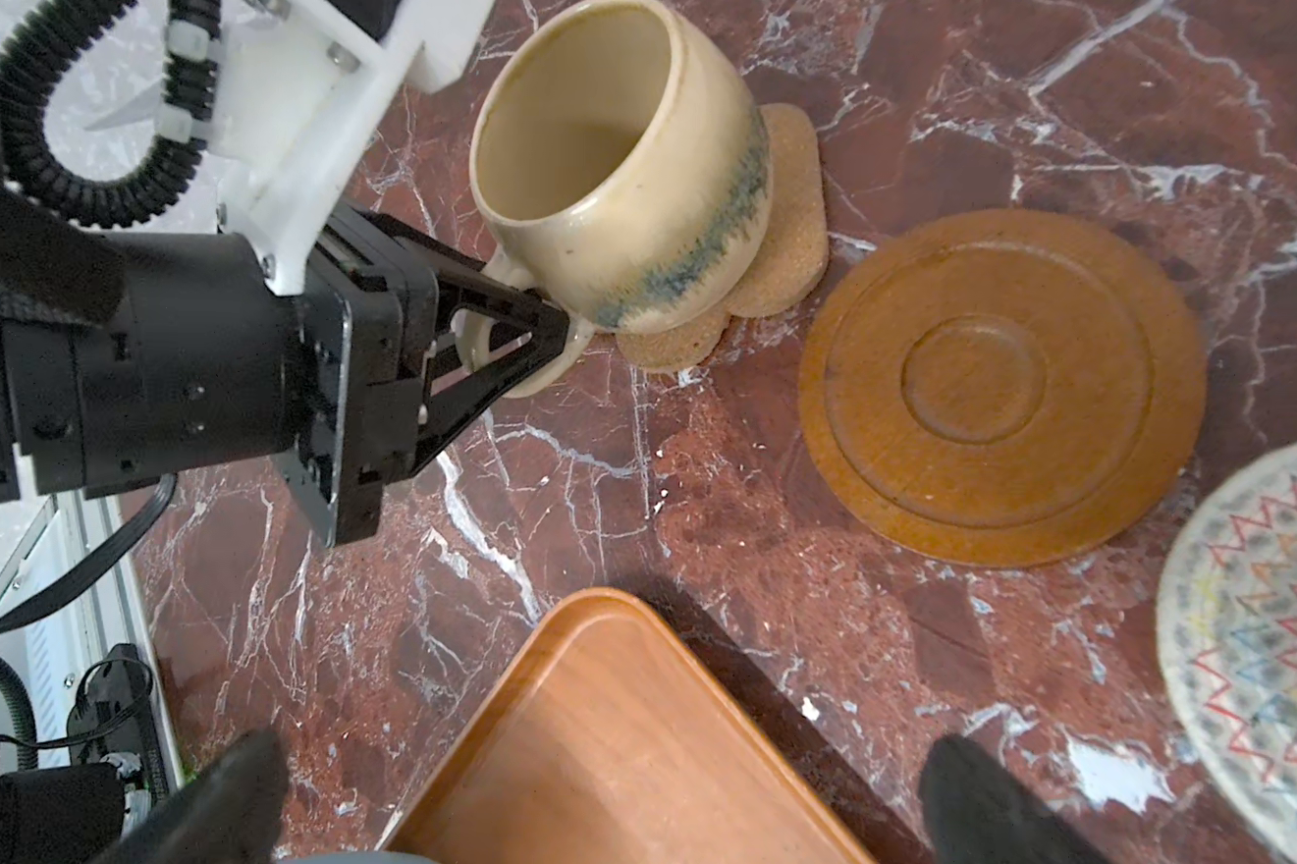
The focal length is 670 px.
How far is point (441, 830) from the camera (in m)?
0.273
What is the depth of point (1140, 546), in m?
0.184
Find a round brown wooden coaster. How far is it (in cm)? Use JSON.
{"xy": [1000, 360], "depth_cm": 21.0}
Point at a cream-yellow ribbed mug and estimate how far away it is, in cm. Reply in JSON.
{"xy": [627, 196], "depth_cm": 19.5}
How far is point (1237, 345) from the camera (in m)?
0.185
